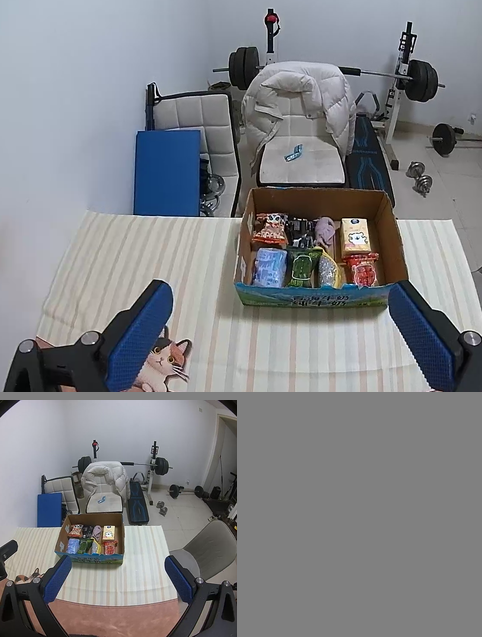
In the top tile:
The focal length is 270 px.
Measured from the camera, the worktop at column 139, row 256 is 0.67m away.
Measured point to point, pixel column 248, row 51 and the box at column 320, row 301 are 1.63m apart.
The rack at column 400, row 81 lies at roughly 1.53m from the camera.
Of the two, the box at column 320, row 301 and pixel column 453, row 36, the one nearest the camera is the box at column 320, row 301.
Between pixel column 248, row 51 and the white puffer jacket at column 336, row 94, the one that comes first in depth is the white puffer jacket at column 336, row 94.
